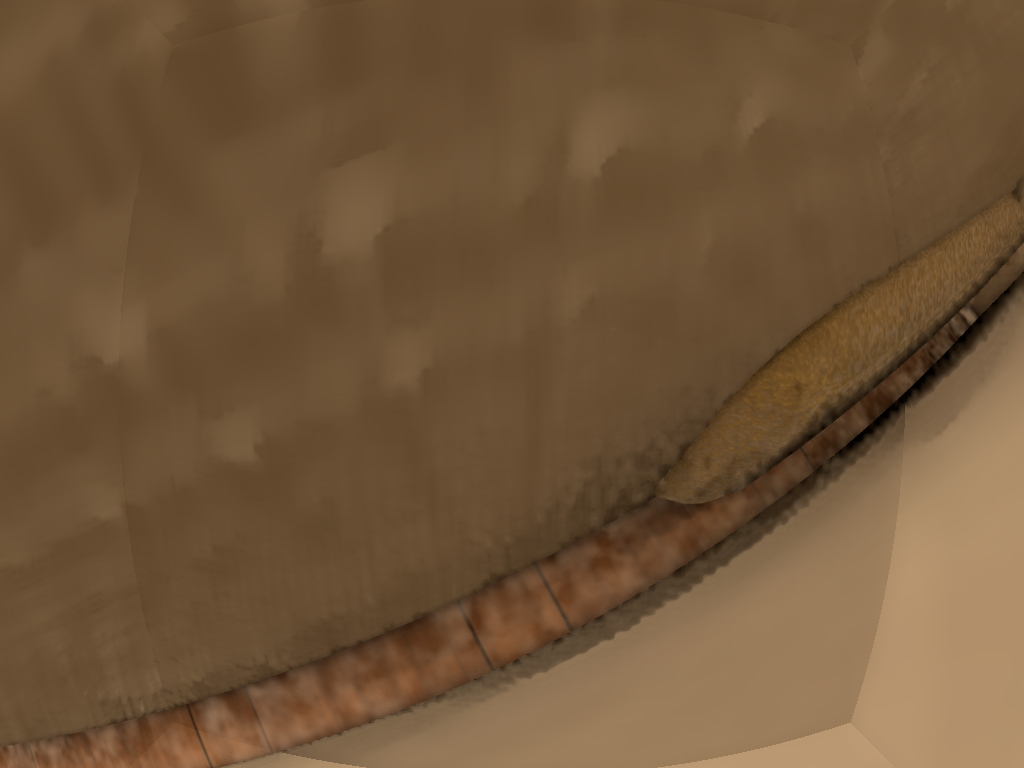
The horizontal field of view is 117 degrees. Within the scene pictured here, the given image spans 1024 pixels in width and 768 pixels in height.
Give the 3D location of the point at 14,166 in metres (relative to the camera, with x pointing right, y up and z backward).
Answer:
(-0.076, 0.033, -0.044)

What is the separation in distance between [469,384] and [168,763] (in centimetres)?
93.6

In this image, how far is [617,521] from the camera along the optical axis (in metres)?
0.759

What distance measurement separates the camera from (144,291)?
78 mm

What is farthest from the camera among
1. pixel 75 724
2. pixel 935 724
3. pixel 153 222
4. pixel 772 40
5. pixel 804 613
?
pixel 75 724

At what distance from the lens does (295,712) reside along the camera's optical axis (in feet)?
1.992

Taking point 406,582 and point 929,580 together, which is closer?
point 929,580

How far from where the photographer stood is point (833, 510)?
251mm

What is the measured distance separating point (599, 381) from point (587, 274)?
8.7cm

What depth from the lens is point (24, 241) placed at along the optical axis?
54 mm

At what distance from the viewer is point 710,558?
0.529 metres

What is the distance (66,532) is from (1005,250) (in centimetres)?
106.0

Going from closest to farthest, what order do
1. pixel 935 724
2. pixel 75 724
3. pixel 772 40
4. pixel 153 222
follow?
pixel 935 724 < pixel 153 222 < pixel 772 40 < pixel 75 724

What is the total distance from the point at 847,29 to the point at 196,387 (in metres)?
0.207

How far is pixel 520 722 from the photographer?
0.625 feet

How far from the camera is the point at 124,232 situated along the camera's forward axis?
0.217ft

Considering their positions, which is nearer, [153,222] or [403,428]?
[153,222]

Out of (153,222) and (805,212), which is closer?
(153,222)

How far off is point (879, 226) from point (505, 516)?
0.336 meters

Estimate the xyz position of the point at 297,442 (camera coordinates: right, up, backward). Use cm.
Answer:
(-6.8, -1.9, -14.8)

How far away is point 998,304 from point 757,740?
3.677 ft

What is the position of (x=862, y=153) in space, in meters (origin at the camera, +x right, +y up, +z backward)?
(0.154, 0.101, -0.166)

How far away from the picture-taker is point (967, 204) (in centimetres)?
35.8
